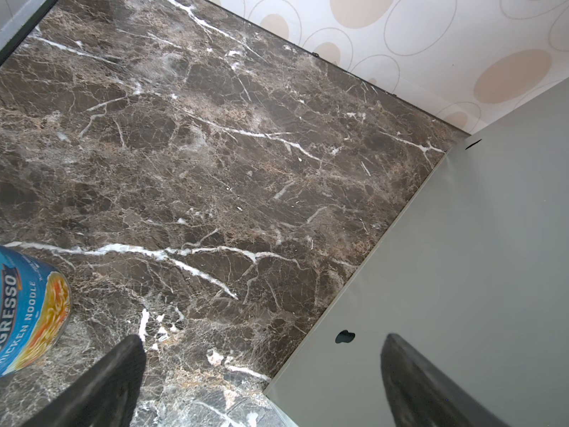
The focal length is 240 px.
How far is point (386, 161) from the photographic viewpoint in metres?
0.429

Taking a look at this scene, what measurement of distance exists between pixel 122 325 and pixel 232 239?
130 millimetres

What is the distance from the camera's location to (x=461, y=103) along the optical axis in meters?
0.557

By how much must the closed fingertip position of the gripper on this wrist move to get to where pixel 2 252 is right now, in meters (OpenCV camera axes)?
(-0.159, -0.029, 0.033)

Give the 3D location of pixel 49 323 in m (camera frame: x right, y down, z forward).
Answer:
(-0.172, 0.075, 0.158)

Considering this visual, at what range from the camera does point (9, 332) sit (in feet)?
0.395

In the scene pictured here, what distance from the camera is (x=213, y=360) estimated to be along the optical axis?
0.745 ft

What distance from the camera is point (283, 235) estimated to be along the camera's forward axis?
0.993ft

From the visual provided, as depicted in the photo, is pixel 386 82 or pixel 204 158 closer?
pixel 204 158

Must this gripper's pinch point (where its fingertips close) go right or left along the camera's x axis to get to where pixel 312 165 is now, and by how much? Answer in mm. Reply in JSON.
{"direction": "right", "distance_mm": 50}

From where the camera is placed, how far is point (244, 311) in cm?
25.4

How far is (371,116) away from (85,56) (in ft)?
1.450

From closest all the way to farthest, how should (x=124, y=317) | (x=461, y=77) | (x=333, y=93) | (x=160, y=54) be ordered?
(x=124, y=317) → (x=160, y=54) → (x=333, y=93) → (x=461, y=77)

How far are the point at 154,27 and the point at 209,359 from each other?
41.1cm

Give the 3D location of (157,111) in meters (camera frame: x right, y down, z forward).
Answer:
(-0.161, -0.120, 0.287)

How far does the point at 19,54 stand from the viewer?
24.0cm

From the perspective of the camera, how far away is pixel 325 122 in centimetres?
40.2

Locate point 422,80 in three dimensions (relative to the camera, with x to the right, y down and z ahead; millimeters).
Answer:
(279, -254, 520)

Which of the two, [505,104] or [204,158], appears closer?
[204,158]

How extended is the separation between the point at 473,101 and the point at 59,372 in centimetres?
77.3

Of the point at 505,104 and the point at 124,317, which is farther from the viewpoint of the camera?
the point at 505,104

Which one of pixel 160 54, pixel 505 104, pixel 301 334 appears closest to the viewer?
pixel 301 334

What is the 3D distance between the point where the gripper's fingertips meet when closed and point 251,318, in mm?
172

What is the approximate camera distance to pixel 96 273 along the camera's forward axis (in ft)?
0.687

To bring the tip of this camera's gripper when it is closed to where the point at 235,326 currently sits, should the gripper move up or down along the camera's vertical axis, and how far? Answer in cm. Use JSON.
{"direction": "down", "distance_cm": 6.0}

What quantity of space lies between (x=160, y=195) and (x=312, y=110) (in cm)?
27.0

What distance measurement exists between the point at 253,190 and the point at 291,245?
3.22 inches
